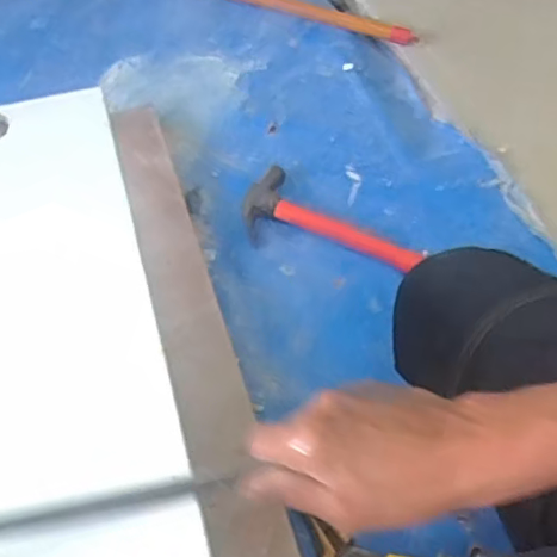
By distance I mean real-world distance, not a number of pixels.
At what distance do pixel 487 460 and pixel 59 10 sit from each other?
3.705ft

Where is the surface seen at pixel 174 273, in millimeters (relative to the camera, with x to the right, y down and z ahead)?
(-133, -6, 874)

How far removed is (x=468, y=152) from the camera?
102.7cm

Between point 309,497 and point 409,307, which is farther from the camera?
point 409,307

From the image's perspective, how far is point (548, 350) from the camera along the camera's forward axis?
21.22 inches

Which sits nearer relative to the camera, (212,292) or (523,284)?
(523,284)

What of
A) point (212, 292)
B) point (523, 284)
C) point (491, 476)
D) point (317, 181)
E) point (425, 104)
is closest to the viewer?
point (491, 476)

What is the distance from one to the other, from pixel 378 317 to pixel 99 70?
65.5 cm

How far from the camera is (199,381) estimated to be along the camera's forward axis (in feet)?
2.597

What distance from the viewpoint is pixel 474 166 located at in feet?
3.305

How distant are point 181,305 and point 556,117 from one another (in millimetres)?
642

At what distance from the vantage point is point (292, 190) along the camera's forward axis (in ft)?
3.187

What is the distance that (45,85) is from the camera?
1134 millimetres

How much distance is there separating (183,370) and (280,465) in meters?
0.427

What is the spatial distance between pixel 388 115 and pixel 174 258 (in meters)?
0.427

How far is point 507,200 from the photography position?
96.4cm

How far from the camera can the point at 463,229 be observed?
0.938 meters

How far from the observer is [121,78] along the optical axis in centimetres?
111.8

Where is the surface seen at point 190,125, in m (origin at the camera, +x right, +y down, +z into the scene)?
(-0.134, -0.232, 1.036)

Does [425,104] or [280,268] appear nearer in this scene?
[280,268]

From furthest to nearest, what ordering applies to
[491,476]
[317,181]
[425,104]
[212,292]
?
[425,104] → [317,181] → [212,292] → [491,476]

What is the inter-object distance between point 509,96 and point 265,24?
0.428m

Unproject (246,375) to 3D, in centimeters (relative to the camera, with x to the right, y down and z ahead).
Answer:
(-3.9, 11.7, 82.8)
